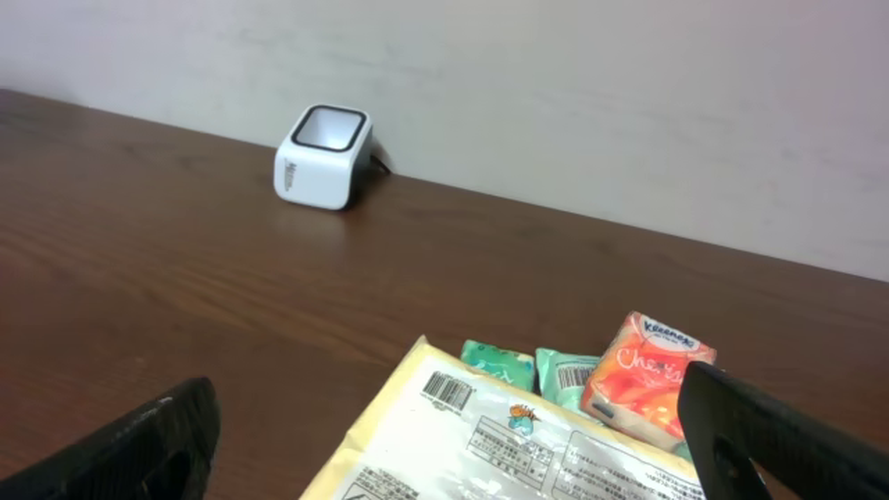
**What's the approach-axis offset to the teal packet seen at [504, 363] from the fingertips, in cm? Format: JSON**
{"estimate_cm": 16.9}

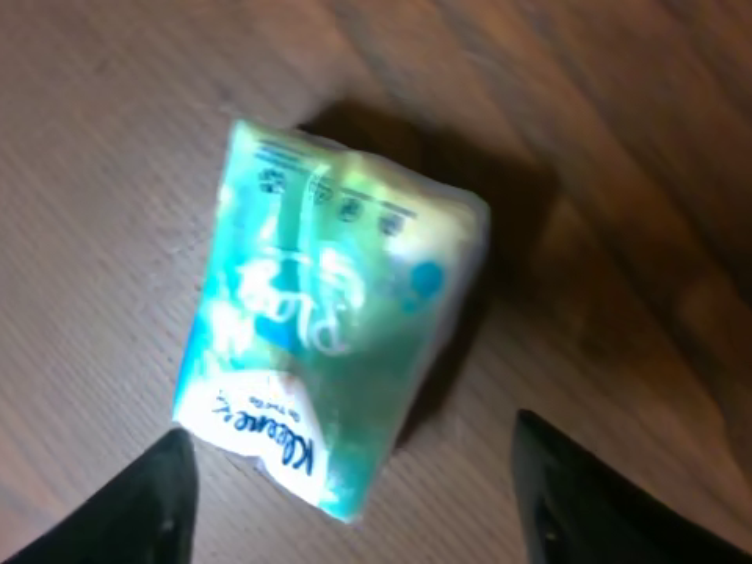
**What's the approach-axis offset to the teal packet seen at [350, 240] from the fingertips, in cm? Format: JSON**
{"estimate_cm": 0.9}

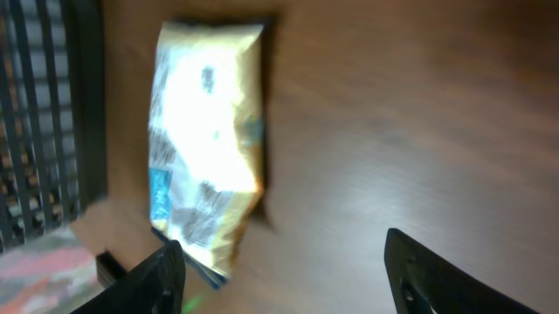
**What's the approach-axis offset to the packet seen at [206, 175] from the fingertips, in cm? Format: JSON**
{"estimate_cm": 15.7}

